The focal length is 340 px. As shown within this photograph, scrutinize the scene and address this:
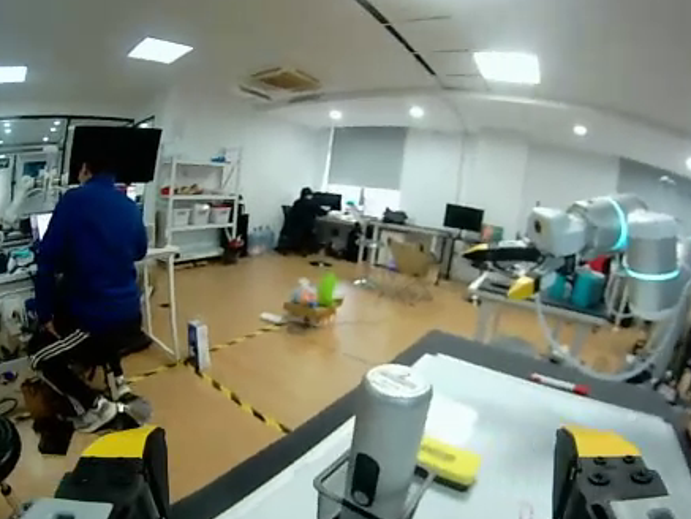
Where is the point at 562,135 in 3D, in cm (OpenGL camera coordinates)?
(304.1, 186.4, -383.0)

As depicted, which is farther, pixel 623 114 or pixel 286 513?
pixel 623 114

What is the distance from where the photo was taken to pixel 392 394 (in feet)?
0.620

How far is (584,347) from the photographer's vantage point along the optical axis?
8.547 ft

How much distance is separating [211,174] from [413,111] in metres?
3.139

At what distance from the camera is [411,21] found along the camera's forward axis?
86.07 inches

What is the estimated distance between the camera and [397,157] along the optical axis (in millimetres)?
5499

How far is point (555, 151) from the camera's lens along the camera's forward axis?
13.704 feet

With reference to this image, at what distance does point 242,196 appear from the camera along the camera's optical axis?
5.133 metres

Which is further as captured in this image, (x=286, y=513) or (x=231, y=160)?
(x=231, y=160)

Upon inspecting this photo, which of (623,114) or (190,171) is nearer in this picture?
(623,114)

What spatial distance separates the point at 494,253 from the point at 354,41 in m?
3.008

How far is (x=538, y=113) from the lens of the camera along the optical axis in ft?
11.033

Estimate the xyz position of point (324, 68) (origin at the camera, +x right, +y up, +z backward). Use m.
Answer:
(-0.270, 2.260, -3.499)

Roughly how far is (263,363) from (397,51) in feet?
9.902

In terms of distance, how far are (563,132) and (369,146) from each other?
3.263m

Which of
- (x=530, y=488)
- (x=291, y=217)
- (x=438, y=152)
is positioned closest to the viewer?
(x=530, y=488)

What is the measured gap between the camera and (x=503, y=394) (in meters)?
0.538

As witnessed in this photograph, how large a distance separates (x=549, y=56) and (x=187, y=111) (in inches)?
177.76

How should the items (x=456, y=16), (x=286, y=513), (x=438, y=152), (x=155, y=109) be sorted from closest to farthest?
(x=286, y=513) → (x=456, y=16) → (x=155, y=109) → (x=438, y=152)

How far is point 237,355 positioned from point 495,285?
5.534ft

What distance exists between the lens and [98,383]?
1.343 m

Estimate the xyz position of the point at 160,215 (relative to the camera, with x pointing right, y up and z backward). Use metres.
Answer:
(-1.046, 0.264, -1.681)
